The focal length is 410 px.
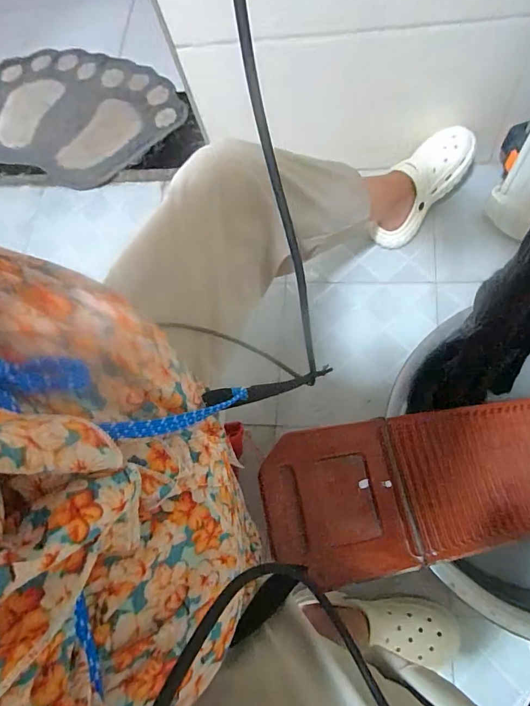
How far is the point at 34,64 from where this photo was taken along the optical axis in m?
1.248

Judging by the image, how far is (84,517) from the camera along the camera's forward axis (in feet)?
0.444

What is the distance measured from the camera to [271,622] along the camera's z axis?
306 mm

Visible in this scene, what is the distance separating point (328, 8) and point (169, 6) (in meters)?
0.251

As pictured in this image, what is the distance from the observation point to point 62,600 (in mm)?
132

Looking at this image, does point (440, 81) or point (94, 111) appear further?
point (94, 111)

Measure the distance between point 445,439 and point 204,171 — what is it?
456 mm

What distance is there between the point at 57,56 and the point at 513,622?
157.7 cm

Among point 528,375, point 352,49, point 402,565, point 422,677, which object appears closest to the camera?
point 422,677

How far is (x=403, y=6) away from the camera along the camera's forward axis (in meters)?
0.699

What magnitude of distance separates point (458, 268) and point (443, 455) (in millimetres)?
463

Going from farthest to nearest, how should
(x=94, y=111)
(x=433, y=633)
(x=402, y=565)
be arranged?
(x=94, y=111), (x=433, y=633), (x=402, y=565)

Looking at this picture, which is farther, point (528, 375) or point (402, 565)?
point (528, 375)

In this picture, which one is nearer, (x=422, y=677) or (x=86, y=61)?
(x=422, y=677)

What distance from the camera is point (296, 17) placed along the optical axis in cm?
72.3

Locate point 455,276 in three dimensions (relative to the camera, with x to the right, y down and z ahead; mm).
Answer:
(391, -149, 816)

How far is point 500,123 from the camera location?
859mm

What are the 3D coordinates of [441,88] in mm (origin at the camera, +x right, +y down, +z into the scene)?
(345, -494, 819)

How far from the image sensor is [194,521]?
180 mm

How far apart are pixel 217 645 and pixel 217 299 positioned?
0.403 meters

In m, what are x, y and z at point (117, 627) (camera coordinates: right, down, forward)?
(-0.057, 0.108, 0.153)

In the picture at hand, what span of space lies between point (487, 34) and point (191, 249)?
65.3 centimetres

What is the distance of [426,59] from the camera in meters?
0.776
